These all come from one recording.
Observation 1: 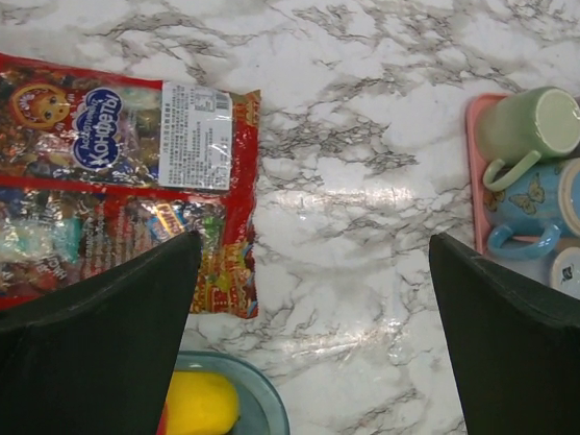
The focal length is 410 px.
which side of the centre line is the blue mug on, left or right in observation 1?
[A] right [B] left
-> A
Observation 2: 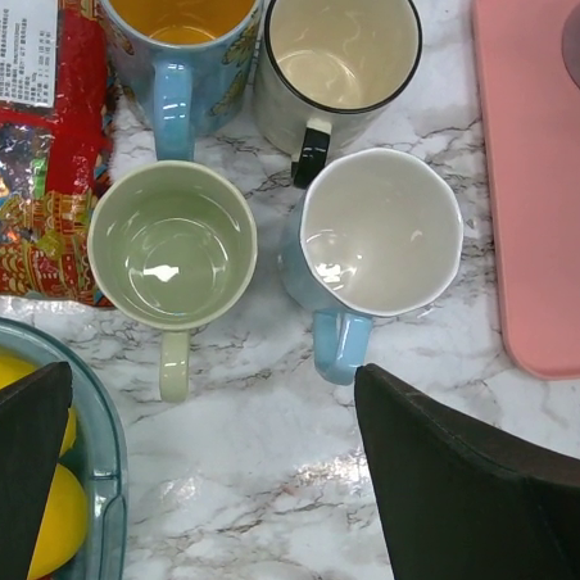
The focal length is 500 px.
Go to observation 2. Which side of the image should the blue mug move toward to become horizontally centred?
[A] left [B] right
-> B
